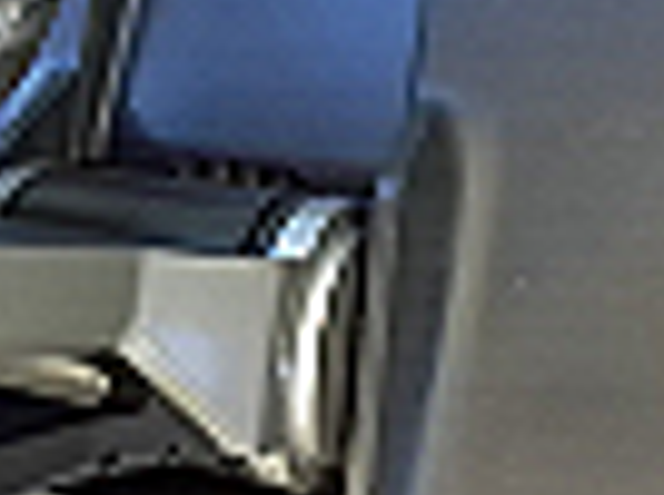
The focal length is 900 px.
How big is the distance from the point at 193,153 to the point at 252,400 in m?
0.196

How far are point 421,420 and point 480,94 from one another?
0.148m

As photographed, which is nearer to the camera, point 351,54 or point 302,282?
point 302,282

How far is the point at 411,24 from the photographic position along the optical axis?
1.432 ft

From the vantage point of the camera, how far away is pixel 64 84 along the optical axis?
1.622 ft

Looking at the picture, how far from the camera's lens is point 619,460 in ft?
1.348

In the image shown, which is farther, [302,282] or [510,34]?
[510,34]

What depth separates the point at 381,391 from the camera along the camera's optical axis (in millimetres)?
378

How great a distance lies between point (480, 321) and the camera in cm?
39.5

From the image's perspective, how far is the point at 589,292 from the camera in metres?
0.412

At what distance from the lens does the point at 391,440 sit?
38.9 cm

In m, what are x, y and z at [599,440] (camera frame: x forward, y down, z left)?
(0.415, 0.087, -0.122)

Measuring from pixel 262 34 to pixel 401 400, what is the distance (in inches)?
8.47

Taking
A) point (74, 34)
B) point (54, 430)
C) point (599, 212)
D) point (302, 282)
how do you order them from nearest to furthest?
point (54, 430) < point (302, 282) < point (599, 212) < point (74, 34)

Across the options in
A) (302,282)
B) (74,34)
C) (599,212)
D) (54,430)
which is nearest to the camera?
(54,430)

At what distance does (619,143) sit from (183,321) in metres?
0.216

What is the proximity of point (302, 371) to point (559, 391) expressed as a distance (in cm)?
13.4

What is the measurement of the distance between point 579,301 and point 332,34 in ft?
0.599

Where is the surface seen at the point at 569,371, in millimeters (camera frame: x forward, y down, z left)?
(414, 56, -109)

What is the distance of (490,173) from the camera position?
0.397 meters

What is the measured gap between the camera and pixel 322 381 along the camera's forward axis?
1.180 ft

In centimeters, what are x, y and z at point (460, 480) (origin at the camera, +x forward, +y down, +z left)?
(39.6, 10.0, -5.6)
